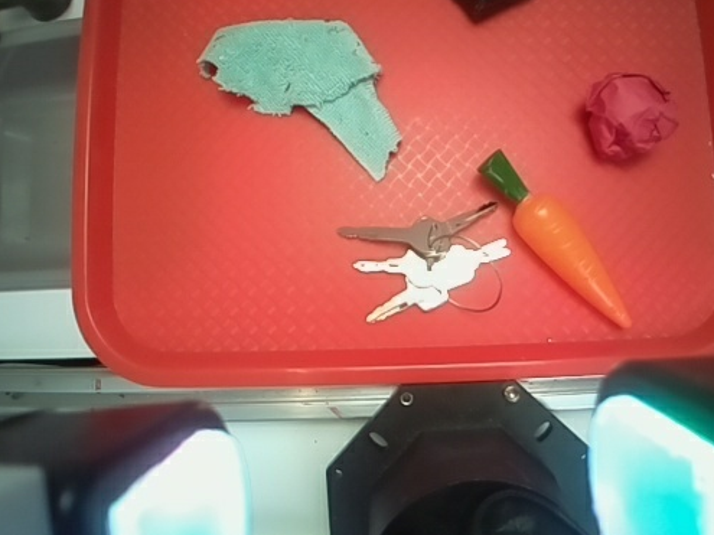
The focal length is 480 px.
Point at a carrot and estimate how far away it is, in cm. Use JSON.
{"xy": [544, 224], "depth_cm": 26.1}
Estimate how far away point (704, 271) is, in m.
0.285
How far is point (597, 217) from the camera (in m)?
0.285
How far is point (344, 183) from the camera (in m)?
0.283
